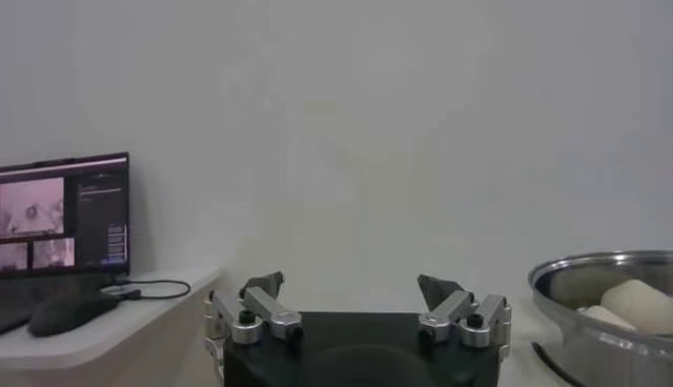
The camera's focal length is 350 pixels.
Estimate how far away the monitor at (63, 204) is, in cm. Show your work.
True size ≈ 23.9 cm
Opposite edges: (62, 160), (66, 273)
Size in pixels = sqrt((66 - 62)^2 + (273 - 160)^2) = 113 px
Depth = focal length * true size / size in pixels = 350 * 23.9 / 113 = 74.0 cm
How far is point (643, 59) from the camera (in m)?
0.615
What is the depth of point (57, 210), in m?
0.720
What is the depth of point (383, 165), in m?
0.681
